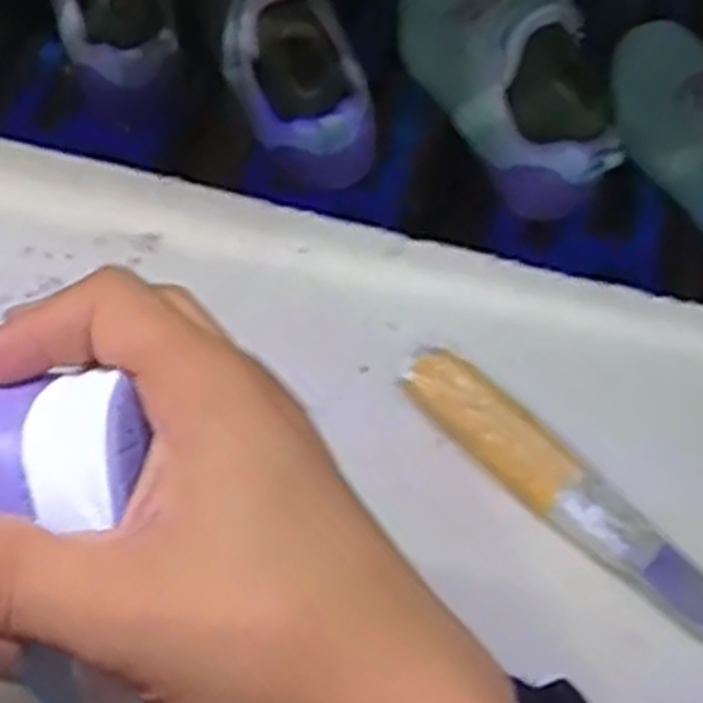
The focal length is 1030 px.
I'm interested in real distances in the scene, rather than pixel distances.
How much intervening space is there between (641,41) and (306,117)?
213 millimetres

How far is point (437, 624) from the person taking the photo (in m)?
0.23

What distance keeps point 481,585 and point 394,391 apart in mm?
89

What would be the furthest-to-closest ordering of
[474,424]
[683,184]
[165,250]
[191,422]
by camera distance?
[683,184]
[165,250]
[474,424]
[191,422]

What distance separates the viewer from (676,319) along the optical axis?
1.561 feet

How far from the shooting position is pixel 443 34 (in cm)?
58.7

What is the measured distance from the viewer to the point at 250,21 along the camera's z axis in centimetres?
53.3

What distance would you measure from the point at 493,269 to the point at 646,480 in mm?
115

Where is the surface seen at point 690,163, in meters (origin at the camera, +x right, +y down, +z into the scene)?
(0.181, -0.101, 0.556)

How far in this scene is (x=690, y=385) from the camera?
0.46 m

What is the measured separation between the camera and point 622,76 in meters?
0.59

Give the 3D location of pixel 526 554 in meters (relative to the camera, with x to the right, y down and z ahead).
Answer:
(0.069, 0.080, 0.420)

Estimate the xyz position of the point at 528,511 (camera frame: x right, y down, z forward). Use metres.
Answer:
(0.071, 0.064, 0.424)

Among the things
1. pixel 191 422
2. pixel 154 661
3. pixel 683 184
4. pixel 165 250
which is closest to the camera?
pixel 154 661

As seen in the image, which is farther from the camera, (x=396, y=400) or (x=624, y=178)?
(x=624, y=178)

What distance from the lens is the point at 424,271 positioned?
18.82 inches

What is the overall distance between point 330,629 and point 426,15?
0.46 m

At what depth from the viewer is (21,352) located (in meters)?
0.26

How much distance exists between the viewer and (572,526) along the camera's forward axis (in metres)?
0.42

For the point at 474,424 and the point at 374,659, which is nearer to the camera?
the point at 374,659

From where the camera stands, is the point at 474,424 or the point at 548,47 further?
the point at 548,47

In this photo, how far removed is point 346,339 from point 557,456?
4.15 inches

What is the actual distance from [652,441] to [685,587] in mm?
67
